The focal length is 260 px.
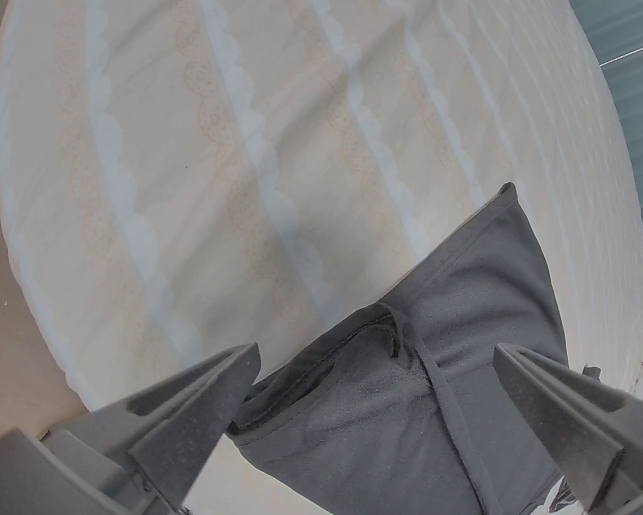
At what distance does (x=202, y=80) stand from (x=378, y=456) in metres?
0.26

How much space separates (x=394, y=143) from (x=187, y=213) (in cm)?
13.7

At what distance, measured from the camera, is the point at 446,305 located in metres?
0.17

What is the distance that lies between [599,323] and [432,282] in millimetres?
485

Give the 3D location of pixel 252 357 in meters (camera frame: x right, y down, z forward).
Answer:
(-0.028, 0.040, 0.102)

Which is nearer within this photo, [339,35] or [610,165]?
[339,35]

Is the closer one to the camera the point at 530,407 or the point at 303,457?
the point at 530,407

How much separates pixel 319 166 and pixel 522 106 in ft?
0.91

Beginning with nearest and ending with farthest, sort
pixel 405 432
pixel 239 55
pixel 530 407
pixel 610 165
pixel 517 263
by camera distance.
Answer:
pixel 530 407
pixel 239 55
pixel 405 432
pixel 517 263
pixel 610 165

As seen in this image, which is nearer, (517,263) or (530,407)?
(530,407)

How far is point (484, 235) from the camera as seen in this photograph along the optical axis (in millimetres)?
182

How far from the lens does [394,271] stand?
0.546 ft

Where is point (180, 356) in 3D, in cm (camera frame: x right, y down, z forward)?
(-7.5, 5.3, 12.9)

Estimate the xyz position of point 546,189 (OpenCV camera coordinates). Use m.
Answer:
(0.269, -0.077, 0.229)

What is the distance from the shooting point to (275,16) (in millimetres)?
130

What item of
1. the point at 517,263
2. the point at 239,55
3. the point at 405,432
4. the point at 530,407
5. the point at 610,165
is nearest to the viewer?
the point at 530,407

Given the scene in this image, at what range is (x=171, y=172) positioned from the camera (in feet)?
0.40

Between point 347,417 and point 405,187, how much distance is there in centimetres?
15.7

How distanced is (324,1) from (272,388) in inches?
10.34

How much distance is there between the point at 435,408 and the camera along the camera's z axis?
0.557ft

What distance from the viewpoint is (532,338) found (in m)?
0.21

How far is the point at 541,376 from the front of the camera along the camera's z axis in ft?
0.19

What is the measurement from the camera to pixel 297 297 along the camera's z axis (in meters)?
0.15
